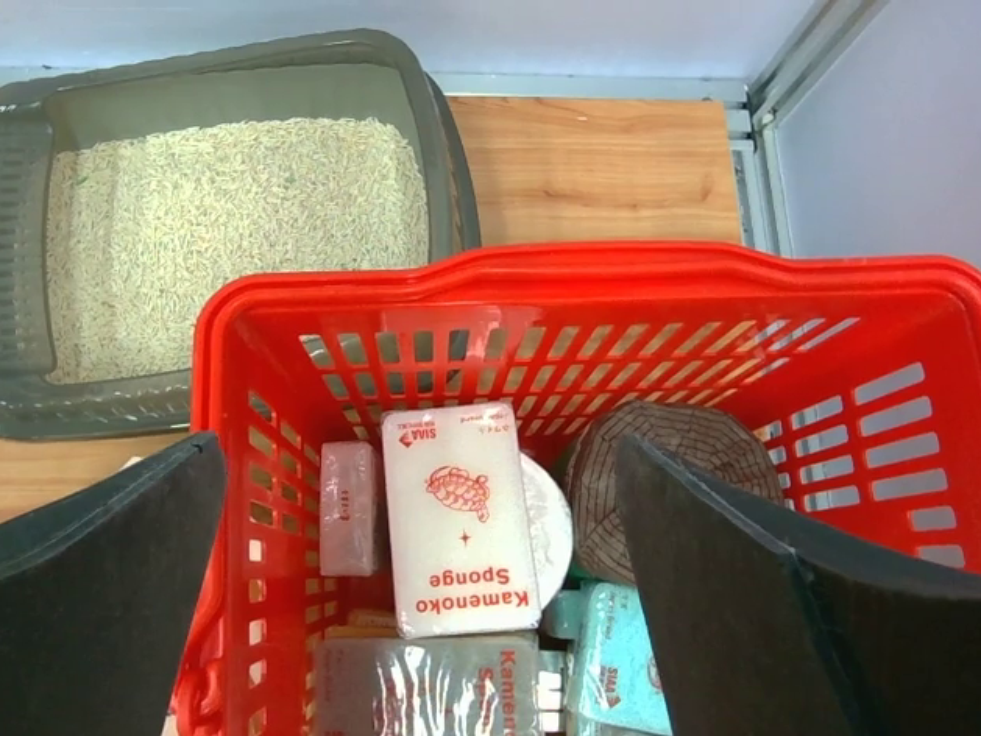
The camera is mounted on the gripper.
Measured against the claw, the red basket at (857, 354) lies right.
Relative to my fingers, the litter box at (342, 74) is on my left.
The z-distance from the camera to the red basket at (857, 354) is 32 centimetres.
